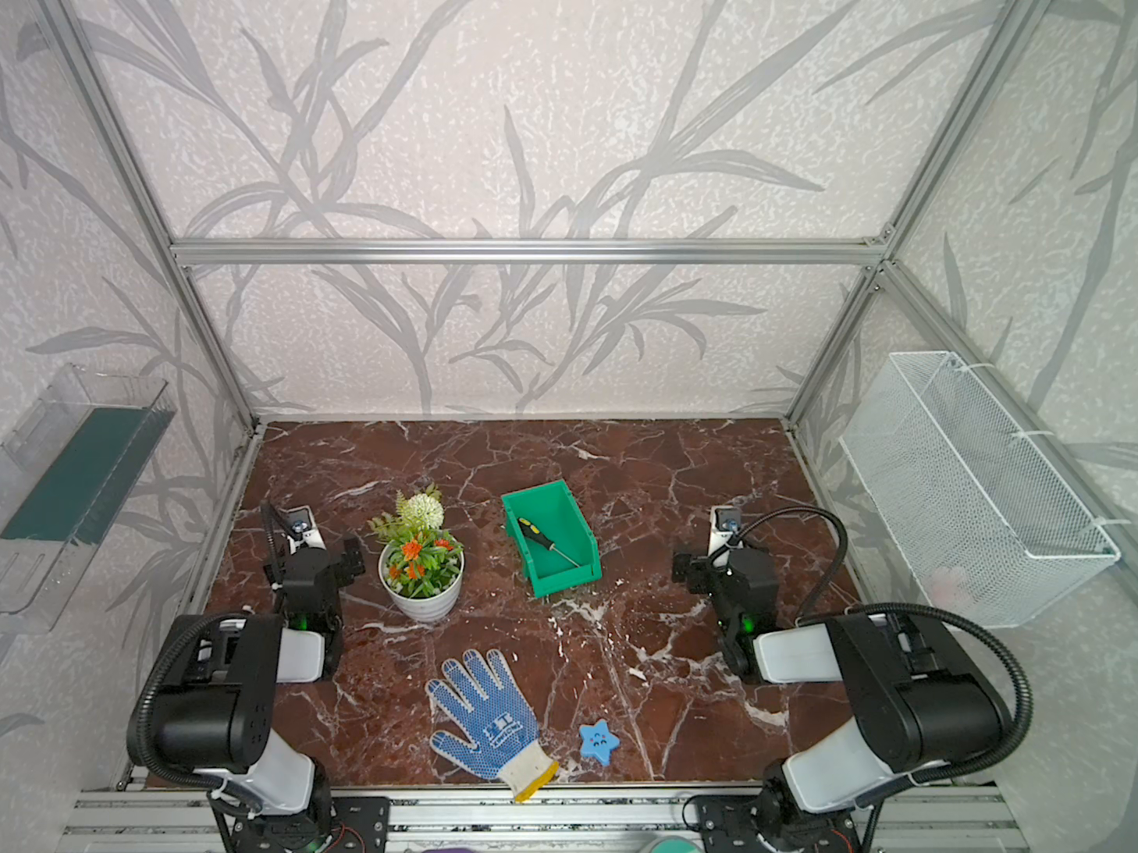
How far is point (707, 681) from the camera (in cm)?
87.9
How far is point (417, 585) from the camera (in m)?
0.837
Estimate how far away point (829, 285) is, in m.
1.043
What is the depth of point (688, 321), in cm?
110.4
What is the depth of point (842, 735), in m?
0.557
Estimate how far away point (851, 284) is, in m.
1.038
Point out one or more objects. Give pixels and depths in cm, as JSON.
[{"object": "green plastic bin", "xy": [549, 532], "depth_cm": 105.3}, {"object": "black handled screwdriver", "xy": [532, 531], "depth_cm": 103.0}, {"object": "blue dotted work glove", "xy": [504, 745], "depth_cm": 81.8}, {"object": "potted flower plant white pot", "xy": [420, 565], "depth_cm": 82.4}, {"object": "blue star toy", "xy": [599, 741], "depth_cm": 81.1}]
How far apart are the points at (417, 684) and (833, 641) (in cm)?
58.1
